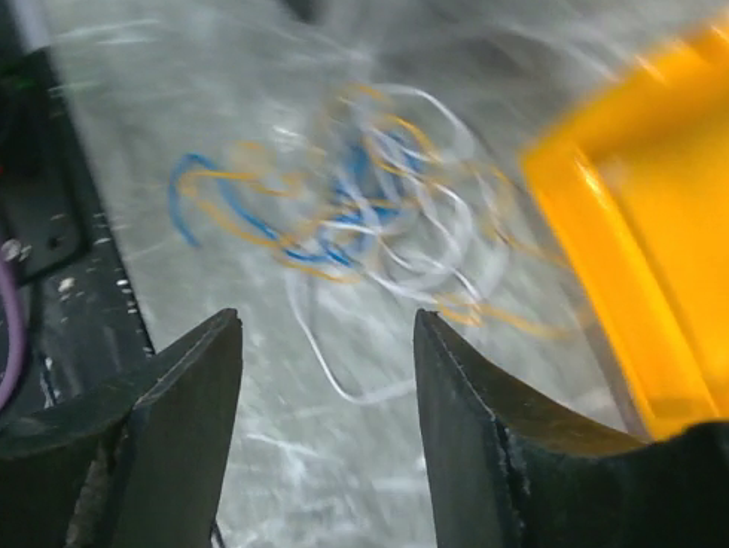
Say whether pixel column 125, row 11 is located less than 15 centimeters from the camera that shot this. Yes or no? no
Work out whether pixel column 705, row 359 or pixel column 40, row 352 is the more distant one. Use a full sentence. Seen from the camera, of pixel column 705, row 359 and pixel column 40, row 352 the further one is pixel column 40, row 352.
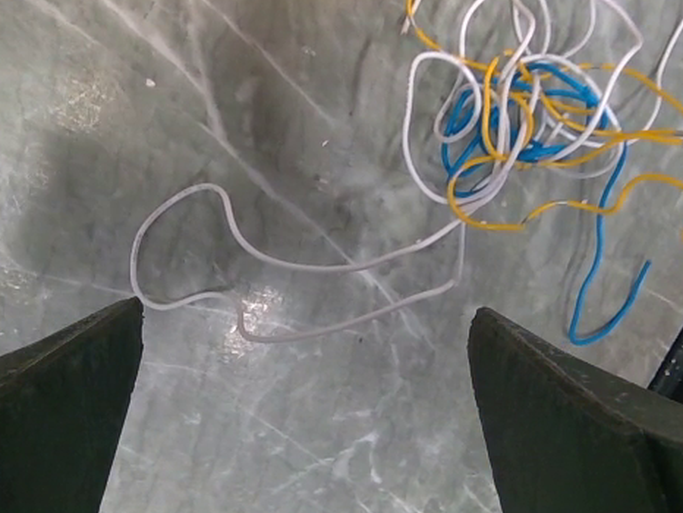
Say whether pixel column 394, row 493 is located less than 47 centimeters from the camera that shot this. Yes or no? yes
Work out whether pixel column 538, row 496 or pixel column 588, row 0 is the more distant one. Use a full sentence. Seen from the camera, of pixel column 538, row 496 and pixel column 588, row 0 the further one is pixel column 588, row 0.
